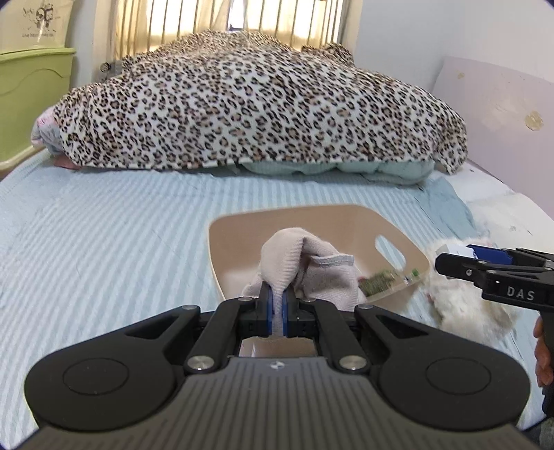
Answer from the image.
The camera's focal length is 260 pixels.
From the viewpoint, the spot at pixel (424, 114) is farther than the spot at pixel (80, 255) by approximately 29.1 centimeters.
The spot at pixel (463, 193) sits 71.8 centimeters from the camera.
Straight-line distance, the spot at pixel (176, 69) to the spot at pixel (463, 193): 101.1 centimeters.
Seen from the camera, the spot at pixel (108, 148) lies at a depth of 61.3 centimeters.
The straight-line distance between the spot at pixel (424, 114) and the spot at pixel (80, 255) is 95.9 centimeters.
Between the spot at pixel (88, 220) and the spot at pixel (471, 357), the one lying at greater depth is the spot at pixel (88, 220).
The 3D distance between the spot at pixel (108, 148) and the spot at pixel (88, 220) comes to 28.1 centimeters.
